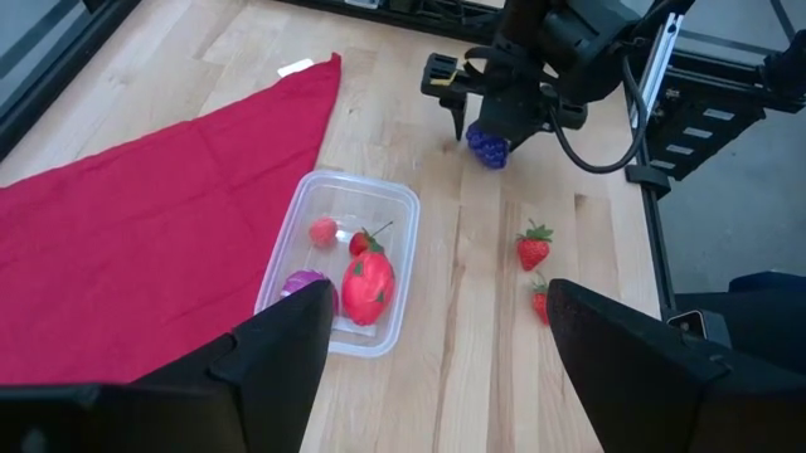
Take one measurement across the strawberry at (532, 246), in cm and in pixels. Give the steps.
Real size: about 4.7 cm
Opposite edges: (521, 263), (545, 228)
Apparent size = sqrt((545 - 521)^2 + (263 - 228)^2) = 42 px
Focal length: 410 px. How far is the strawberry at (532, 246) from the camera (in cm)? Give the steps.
Depth = focal length * real size / apparent size = 410 * 4.7 / 42 = 45.9 cm
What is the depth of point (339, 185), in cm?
41.1
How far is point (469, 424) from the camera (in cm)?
36.0
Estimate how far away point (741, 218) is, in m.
1.59
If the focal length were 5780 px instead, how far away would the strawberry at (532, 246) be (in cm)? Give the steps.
Depth = focal length * real size / apparent size = 5780 * 4.7 / 42 = 646.8 cm
